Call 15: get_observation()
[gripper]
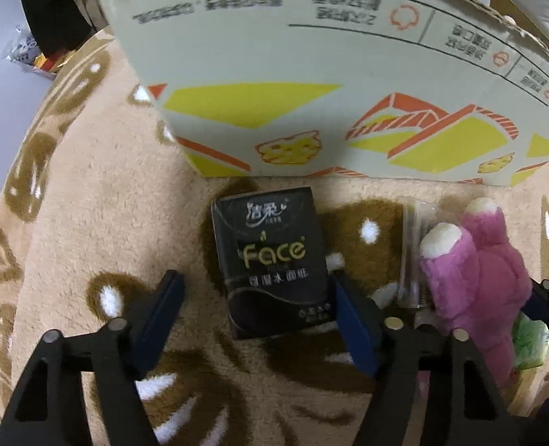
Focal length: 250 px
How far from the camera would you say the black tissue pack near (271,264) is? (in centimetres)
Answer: 10.3 centimetres
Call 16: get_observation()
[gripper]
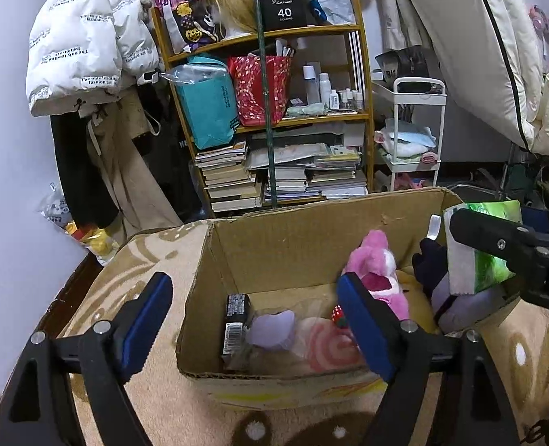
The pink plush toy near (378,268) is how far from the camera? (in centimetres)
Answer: 15.7 centimetres
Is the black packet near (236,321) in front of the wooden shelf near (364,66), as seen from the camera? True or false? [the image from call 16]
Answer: true
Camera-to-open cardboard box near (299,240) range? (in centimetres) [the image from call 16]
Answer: 23.8 centimetres
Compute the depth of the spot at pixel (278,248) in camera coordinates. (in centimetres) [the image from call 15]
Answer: 10.4 centimetres
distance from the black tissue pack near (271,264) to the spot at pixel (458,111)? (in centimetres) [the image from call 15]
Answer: 9.9 centimetres
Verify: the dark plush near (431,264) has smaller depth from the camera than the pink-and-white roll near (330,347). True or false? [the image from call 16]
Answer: false
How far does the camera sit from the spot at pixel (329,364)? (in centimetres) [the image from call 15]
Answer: 11.5 centimetres
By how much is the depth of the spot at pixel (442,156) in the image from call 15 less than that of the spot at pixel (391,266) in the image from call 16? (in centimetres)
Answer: 5.5 centimetres
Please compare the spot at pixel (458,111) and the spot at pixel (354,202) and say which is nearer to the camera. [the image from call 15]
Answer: the spot at pixel (458,111)
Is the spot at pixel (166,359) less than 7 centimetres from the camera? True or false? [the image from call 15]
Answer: false
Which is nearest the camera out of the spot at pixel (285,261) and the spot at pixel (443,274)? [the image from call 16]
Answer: the spot at pixel (443,274)
